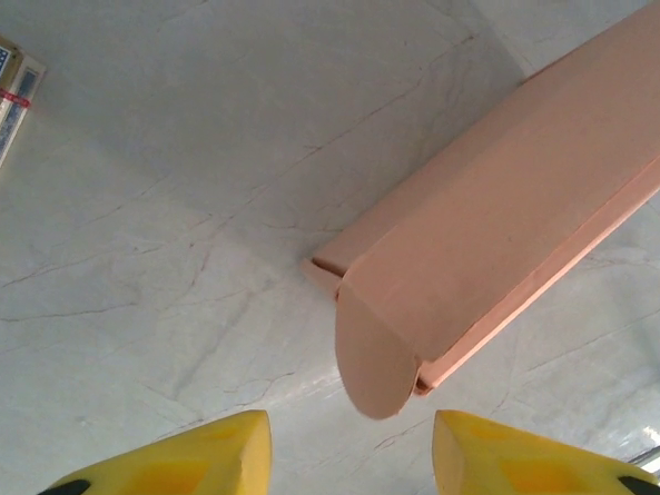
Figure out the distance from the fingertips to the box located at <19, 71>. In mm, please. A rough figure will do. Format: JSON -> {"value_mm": 186}
